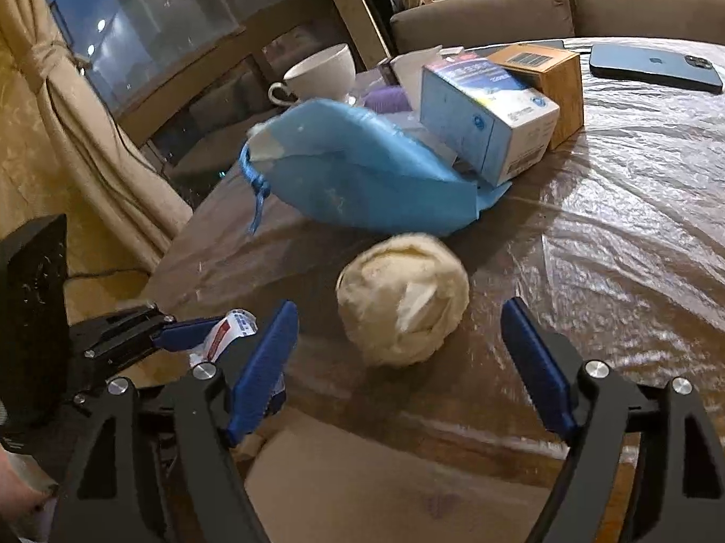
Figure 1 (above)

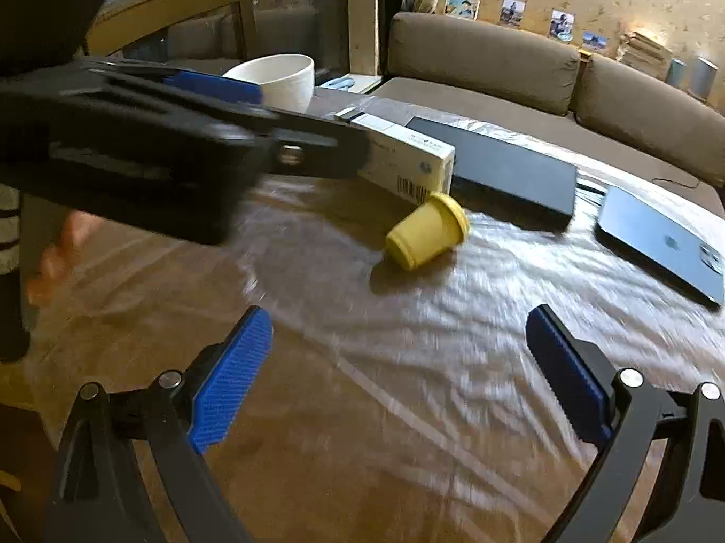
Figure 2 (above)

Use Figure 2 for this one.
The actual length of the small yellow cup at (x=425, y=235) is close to 2.0 inches.
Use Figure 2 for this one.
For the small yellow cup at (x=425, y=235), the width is 1.3 inches.
